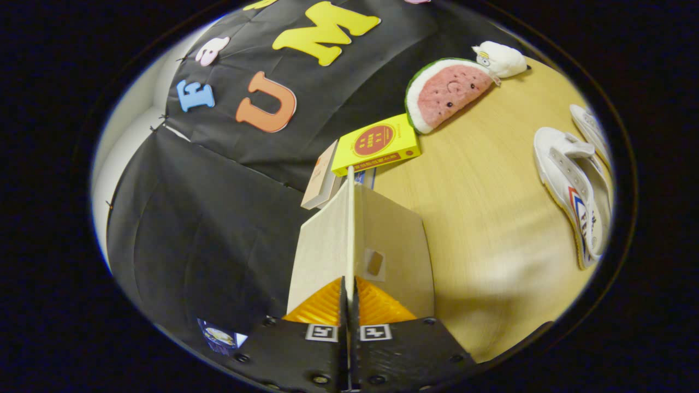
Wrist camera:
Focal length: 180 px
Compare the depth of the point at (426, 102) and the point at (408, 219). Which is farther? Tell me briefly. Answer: The farther one is the point at (426, 102).
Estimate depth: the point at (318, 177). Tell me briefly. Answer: Looks like 24.9 inches.
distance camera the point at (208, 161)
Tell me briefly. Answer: 29.1 inches, roughly.
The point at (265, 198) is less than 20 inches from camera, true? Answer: no
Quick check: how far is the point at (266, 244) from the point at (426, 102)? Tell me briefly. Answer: Roughly 38.6 inches.
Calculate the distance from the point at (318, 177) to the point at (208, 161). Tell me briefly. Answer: Roughly 29.5 inches in a straight line.
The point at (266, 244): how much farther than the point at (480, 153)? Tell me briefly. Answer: Estimated 21.8 inches.
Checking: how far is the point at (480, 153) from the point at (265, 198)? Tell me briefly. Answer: ~38.8 inches
